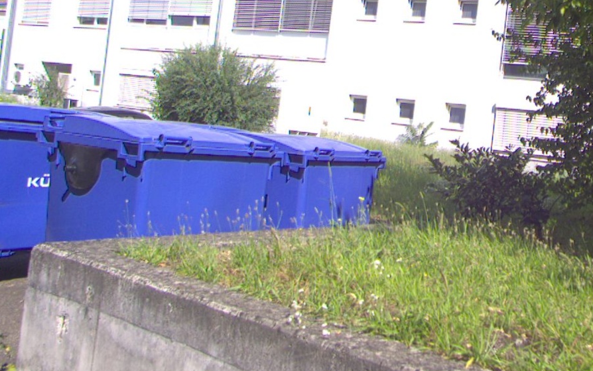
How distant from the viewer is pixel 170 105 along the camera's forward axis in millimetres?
18200

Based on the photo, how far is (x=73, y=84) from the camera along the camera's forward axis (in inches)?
1081

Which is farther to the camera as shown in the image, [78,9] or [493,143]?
[78,9]

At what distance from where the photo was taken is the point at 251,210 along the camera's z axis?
465cm

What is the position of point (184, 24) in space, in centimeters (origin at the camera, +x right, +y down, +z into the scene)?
(-488, -700, 3055)

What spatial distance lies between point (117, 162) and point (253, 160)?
909 millimetres

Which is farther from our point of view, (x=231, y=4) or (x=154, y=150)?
(x=231, y=4)

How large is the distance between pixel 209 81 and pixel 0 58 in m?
17.2

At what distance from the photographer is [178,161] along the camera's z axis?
13.4 ft

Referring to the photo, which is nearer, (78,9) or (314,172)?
(314,172)

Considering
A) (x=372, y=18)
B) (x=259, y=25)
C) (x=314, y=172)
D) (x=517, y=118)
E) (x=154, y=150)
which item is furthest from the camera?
(x=259, y=25)

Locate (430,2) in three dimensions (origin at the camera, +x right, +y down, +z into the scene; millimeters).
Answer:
(4059, -5340, 19285)

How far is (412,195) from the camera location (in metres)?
9.09

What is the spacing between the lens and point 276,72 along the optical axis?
18521 millimetres

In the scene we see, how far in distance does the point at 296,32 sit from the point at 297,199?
18.0 metres

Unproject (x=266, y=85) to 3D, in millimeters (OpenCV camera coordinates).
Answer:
(-774, -2648, 18429)

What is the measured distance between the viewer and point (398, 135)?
1989 centimetres

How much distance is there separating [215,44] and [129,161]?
16.4m

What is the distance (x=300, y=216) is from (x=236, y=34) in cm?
1968

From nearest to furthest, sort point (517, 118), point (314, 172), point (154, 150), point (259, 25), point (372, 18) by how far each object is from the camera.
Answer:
point (154, 150) < point (314, 172) < point (517, 118) < point (372, 18) < point (259, 25)

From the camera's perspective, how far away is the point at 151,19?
26106mm

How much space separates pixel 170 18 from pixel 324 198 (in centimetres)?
2182

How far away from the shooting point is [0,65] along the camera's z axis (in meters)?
30.8
